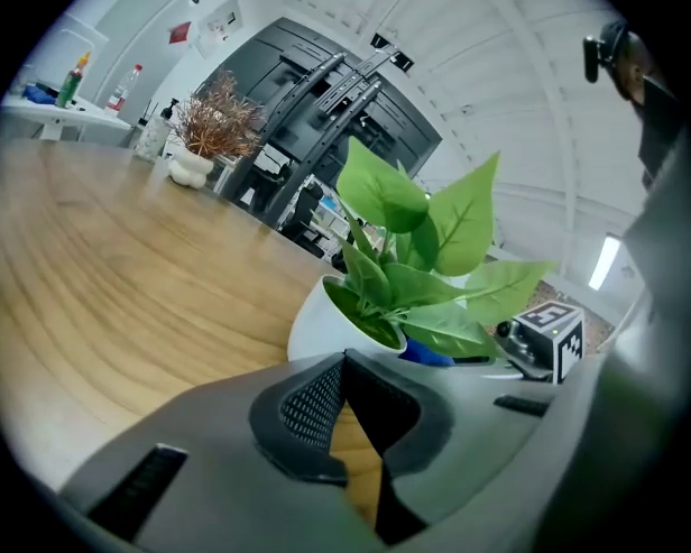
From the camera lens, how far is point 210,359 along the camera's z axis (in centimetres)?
9.9

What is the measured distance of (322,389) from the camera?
7.8 centimetres

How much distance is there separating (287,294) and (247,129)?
403 mm

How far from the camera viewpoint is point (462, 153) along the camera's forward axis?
6.327 feet

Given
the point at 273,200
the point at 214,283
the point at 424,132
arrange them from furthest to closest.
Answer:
the point at 273,200 > the point at 424,132 > the point at 214,283

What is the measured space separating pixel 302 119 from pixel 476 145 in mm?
2597

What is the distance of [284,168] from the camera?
1423 millimetres

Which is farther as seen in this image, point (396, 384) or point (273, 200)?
point (273, 200)

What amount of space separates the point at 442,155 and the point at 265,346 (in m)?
3.52

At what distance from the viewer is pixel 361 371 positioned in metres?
0.09

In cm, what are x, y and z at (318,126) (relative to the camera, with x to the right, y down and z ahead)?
(-11.7, -65.5, 58.3)

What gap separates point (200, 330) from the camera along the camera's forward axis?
0.362 ft

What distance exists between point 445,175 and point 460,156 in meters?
0.83

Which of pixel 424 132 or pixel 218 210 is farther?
pixel 424 132

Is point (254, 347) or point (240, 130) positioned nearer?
point (254, 347)

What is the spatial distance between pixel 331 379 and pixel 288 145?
0.83 meters

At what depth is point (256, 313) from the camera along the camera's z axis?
17.6 centimetres

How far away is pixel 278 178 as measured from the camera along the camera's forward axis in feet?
4.84

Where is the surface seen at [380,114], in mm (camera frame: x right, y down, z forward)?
(162, -720, 572)

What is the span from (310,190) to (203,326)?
2.16 metres

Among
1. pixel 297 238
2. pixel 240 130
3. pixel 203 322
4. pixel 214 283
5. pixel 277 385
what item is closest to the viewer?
pixel 277 385

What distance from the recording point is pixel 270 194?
5.104ft

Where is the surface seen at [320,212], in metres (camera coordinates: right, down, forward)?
(-0.539, -1.373, 3.465)
